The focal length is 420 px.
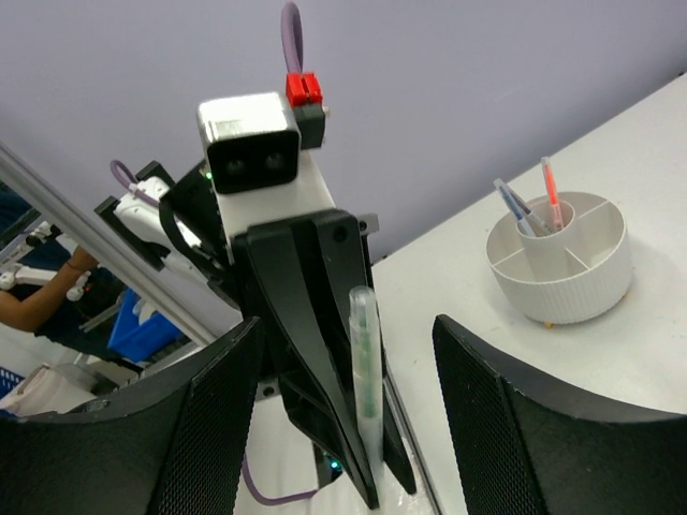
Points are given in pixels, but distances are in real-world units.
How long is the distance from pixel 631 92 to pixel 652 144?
0.619ft

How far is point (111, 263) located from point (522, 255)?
64.6 centimetres

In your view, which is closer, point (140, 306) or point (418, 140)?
point (418, 140)

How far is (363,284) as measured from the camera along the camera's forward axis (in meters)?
0.198

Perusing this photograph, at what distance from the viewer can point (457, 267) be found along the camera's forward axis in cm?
65.6

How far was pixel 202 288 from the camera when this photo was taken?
0.791 metres

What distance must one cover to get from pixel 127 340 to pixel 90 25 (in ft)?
2.355

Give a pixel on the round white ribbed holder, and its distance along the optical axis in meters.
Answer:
[558, 284], 0.429 meters

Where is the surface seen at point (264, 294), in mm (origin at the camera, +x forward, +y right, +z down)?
(189, -39, 14)

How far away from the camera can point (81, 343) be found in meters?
1.451

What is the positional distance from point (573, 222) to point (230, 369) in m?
0.433

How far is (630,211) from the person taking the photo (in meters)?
0.558

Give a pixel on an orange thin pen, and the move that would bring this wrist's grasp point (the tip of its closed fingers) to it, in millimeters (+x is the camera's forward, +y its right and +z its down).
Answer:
(552, 188), offset (315, 223, -102)

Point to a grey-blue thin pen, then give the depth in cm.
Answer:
(513,206), 47.5 cm

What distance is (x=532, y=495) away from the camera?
0.068 m

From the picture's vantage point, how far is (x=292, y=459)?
56.0 cm

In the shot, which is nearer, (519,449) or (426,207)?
(519,449)

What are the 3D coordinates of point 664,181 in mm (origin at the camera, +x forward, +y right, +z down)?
(563, 423, -111)

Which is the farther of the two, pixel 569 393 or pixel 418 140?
pixel 418 140

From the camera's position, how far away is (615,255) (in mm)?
420
